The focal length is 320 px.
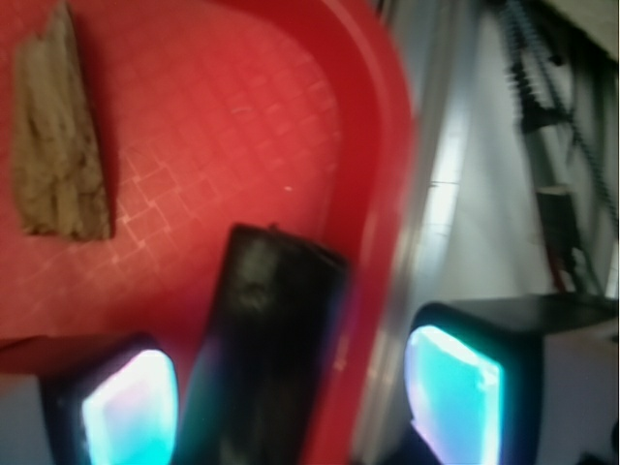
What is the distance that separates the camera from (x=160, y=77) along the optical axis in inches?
3.47

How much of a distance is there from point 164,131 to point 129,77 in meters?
0.018

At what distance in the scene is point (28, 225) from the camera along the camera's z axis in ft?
0.237

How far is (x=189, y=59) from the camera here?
90 millimetres

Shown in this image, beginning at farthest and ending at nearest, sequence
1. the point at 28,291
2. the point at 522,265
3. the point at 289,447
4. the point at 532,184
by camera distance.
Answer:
the point at 522,265 → the point at 532,184 → the point at 28,291 → the point at 289,447

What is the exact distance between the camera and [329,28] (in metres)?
0.089

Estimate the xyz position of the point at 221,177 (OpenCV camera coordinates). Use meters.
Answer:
(-0.021, -0.017, 0.091)

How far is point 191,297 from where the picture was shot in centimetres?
8.9

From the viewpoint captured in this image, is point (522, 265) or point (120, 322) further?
point (522, 265)

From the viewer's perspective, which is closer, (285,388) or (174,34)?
(285,388)

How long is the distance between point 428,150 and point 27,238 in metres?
0.116

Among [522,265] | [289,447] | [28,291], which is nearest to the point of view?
[289,447]

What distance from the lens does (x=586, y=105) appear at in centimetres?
14.3

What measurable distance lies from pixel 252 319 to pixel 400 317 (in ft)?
0.193

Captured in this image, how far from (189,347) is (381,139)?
7.8 centimetres

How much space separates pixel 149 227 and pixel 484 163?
0.132 metres

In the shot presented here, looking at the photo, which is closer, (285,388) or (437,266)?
(285,388)

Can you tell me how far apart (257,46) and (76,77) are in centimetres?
5.1

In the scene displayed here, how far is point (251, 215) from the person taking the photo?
93mm

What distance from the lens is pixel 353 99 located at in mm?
93

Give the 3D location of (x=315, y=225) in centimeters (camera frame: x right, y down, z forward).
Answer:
(0.6, -0.4, 9.7)

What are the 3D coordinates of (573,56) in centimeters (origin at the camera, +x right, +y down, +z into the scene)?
(14.3, -9.2, 14.4)

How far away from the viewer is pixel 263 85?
3.71 inches
